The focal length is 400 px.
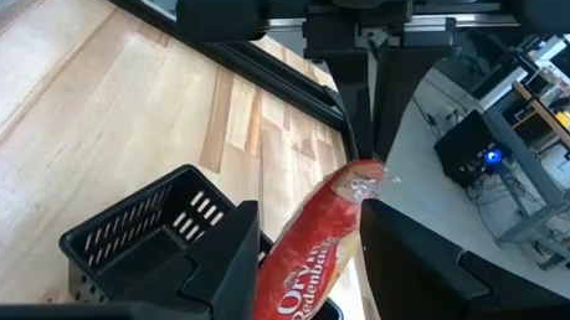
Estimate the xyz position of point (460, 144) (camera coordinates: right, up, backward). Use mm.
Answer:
(1446, 129, -3346)

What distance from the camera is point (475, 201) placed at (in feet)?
10.79

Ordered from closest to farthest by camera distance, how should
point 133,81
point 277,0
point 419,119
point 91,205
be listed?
point 277,0 < point 91,205 < point 133,81 < point 419,119

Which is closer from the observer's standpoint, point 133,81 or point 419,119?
point 133,81

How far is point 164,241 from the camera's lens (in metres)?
0.30

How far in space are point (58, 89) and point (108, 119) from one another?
0.05m

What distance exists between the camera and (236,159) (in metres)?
0.42

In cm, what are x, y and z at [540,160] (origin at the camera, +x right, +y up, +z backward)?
(201.2, -0.4, -317.5)

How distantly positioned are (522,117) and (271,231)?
372.8 centimetres

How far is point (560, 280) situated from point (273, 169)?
11.877 feet

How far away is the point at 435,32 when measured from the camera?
186 mm

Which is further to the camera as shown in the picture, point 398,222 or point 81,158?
point 81,158

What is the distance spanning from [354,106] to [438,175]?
3271mm

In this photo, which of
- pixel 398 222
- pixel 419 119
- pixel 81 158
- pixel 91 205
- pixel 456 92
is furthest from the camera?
pixel 456 92

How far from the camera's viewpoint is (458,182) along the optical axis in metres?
3.36

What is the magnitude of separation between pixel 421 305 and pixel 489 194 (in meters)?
3.62

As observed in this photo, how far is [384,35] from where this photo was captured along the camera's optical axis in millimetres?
193

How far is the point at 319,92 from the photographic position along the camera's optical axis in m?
0.62

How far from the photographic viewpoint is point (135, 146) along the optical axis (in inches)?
13.70

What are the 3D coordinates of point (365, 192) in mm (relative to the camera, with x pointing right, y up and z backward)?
(39, -16, -196)

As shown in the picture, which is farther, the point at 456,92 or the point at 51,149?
the point at 456,92

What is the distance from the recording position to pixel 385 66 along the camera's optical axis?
19.4 centimetres

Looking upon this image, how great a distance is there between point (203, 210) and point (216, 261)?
0.24 meters
